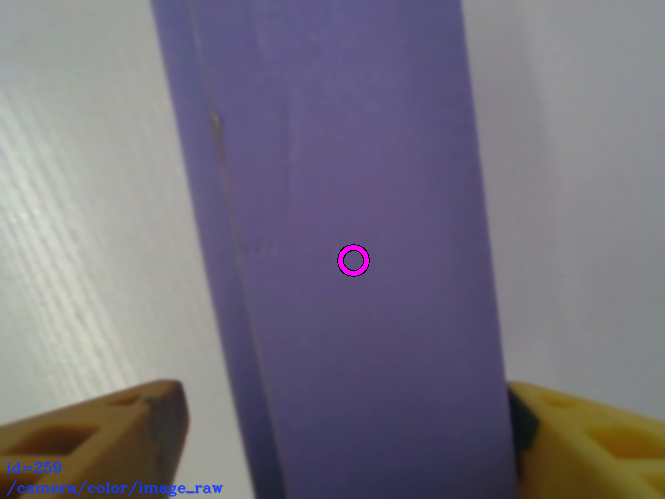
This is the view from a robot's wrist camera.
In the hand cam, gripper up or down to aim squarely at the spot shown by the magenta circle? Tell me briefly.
Up, in the image.
